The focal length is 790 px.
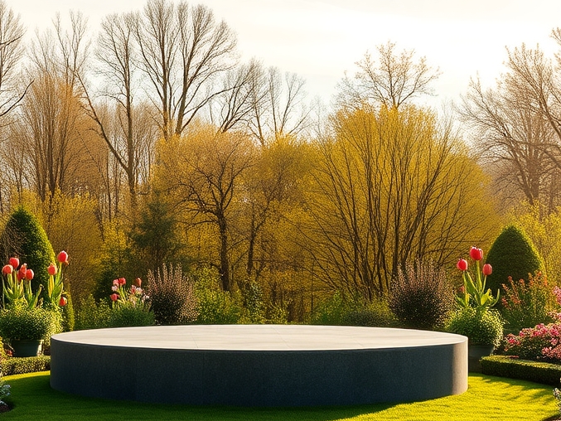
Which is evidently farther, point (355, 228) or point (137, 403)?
point (355, 228)

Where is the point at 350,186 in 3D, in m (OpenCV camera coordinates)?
(1.90, -0.65, 21.59)

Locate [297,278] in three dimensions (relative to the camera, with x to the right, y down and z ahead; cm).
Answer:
(54, 233, 2699)

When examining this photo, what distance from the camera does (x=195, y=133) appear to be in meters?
28.3

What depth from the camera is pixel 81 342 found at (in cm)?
962

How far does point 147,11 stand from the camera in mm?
31170

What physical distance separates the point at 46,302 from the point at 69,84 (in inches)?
584

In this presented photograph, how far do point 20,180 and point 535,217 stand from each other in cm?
1807

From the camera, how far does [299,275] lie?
1055 inches

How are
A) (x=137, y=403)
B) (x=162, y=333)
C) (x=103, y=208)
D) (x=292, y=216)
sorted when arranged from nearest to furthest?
(x=137, y=403) → (x=162, y=333) → (x=292, y=216) → (x=103, y=208)

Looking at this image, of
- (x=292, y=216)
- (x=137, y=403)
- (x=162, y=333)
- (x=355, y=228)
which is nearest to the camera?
(x=137, y=403)

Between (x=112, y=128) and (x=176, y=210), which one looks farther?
(x=112, y=128)

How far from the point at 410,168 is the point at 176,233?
7728 mm

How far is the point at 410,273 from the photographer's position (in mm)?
15146

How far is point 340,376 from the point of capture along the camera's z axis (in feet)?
29.2

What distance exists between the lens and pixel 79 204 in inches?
1106

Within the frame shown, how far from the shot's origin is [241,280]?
28.4 metres

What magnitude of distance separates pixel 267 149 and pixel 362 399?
19.9 meters

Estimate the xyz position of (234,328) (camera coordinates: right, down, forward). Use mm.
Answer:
(-794, 1994, 13308)

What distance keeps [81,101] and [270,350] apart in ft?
76.2

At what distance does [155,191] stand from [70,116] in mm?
4796

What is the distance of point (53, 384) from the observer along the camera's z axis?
10.1 meters

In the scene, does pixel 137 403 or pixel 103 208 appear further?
pixel 103 208
